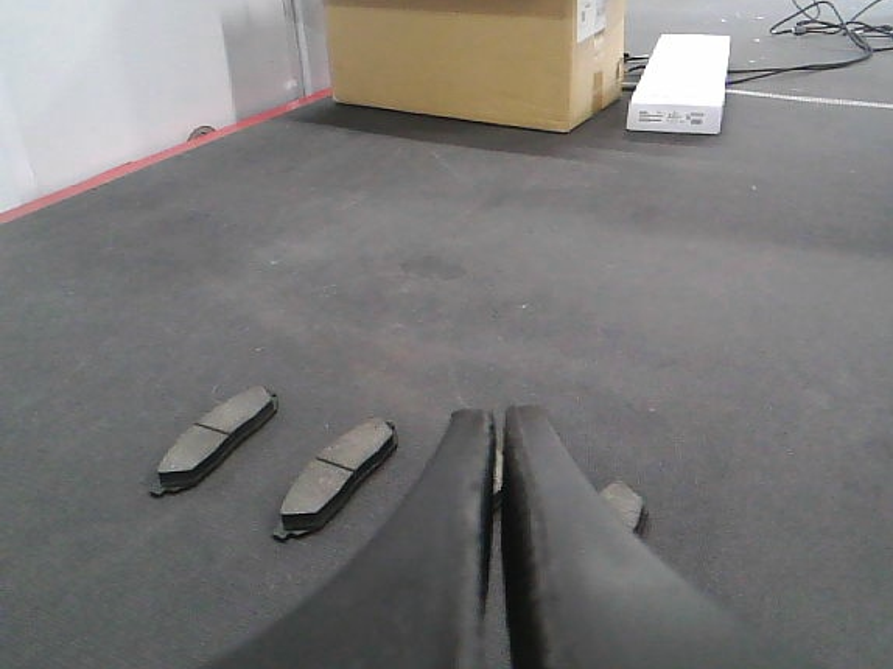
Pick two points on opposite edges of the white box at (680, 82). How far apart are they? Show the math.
Actual span ≈ 13.6 cm
Opposite edges: (640, 80), (724, 85)
Span in pixels = √((724 - 640)² + (85 - 80)²) = 84 px
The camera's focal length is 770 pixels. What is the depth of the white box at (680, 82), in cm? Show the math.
Distance from the camera = focal length × actual span / span in pixels = 770 × 13.6 / 84 = 124.7 cm
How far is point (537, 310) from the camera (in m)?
0.703
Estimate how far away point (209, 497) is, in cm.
50.1
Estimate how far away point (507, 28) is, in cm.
116.3
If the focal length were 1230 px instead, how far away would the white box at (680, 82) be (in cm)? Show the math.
Distance from the camera = focal length × actual span / span in pixels = 1230 × 13.6 / 84 = 199.1 cm
